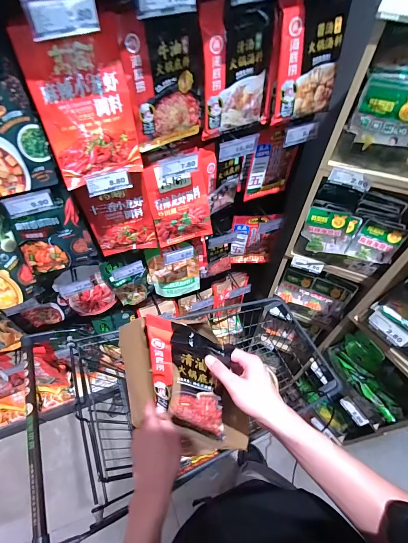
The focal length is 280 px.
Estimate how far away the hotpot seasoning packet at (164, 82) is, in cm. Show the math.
Edge pixels: (131, 13), (151, 150)
True size ≈ 28.6 cm
Size in the image = √((151 − 131)² + (150 − 13)²) = 138 px
Depth = focal length × true size / size in the image = 280 × 28.6 / 138 = 58.0 cm
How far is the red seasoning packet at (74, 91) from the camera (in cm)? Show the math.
Edge pixels: (56, 40), (84, 185)
True size ≈ 28.7 cm
Size in the image = √((84 − 56)² + (185 − 40)²) = 148 px
Depth = focal length × true size / size in the image = 280 × 28.7 / 148 = 54.3 cm
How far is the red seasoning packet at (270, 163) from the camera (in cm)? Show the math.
Edge pixels: (283, 126), (257, 198)
True size ≈ 22.9 cm
Size in the image = √((283 − 257)² + (198 − 126)²) = 77 px
Depth = focal length × true size / size in the image = 280 × 22.9 / 77 = 83.3 cm
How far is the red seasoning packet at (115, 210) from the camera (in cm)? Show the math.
Edge pixels: (129, 172), (147, 248)
True size ≈ 22.1 cm
Size in the image = √((147 − 129)² + (248 − 172)²) = 78 px
Depth = focal length × true size / size in the image = 280 × 22.1 / 78 = 79.3 cm
